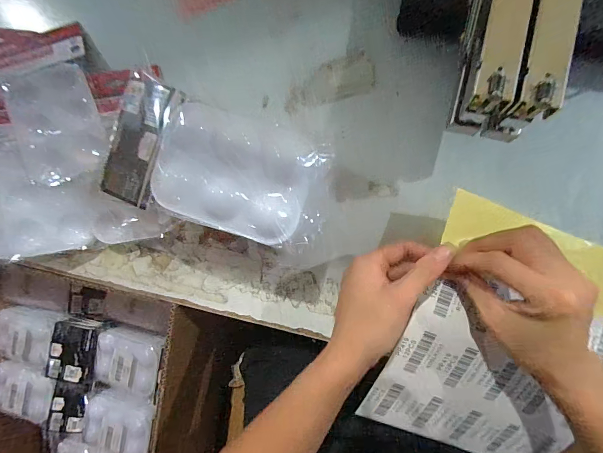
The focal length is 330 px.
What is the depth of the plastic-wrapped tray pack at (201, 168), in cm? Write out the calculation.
Endpoints: (112, 134), (327, 189)
Actual size: about 17.7 cm
Size in pixels = sqrt((327 - 112)^2 + (189 - 134)^2) = 222 px
Distance = focal length * actual size / size in pixels = 330 * 17.7 / 222 = 26.3 cm
